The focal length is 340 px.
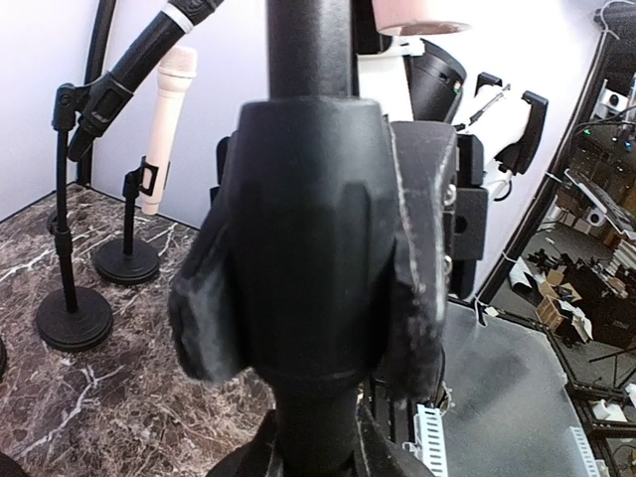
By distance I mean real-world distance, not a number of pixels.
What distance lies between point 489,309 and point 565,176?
0.37 metres

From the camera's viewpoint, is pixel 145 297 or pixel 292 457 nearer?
pixel 292 457

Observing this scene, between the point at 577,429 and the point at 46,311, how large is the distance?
931mm

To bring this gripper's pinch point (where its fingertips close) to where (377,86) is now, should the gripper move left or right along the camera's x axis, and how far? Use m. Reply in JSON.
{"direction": "right", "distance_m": 0.034}

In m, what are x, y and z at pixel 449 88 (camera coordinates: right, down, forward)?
(0.081, -0.087, 0.173)

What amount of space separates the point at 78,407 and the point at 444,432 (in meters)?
0.48

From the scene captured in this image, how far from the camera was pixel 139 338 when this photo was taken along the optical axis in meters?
0.40

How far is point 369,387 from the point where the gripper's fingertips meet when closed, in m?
0.41

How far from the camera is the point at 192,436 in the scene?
31.6cm

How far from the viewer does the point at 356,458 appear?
66mm

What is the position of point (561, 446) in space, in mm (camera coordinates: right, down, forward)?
(454, 372, 416)

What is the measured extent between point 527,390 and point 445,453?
0.936ft

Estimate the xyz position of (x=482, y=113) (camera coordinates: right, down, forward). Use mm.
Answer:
(177, -129, 303)

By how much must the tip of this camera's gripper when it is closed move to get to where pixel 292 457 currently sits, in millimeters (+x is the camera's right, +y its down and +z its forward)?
(-6, -5, -27)

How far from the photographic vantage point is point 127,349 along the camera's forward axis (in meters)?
0.38

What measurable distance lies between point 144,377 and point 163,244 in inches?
11.45

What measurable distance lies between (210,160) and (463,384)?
2.131 feet

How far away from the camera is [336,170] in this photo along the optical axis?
0.148 ft

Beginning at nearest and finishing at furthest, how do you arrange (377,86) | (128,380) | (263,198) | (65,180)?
(263,198)
(377,86)
(65,180)
(128,380)

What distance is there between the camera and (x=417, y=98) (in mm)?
173

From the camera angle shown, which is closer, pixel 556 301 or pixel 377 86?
pixel 377 86

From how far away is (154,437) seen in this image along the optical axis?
11.73 inches

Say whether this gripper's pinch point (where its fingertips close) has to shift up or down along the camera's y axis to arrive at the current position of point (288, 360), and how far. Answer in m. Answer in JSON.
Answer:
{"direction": "up", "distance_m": 0.034}

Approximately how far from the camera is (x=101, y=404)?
30.3 cm

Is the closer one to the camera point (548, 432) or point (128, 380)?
point (128, 380)

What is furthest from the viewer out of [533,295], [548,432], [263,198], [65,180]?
[533,295]

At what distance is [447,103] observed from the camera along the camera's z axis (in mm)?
177
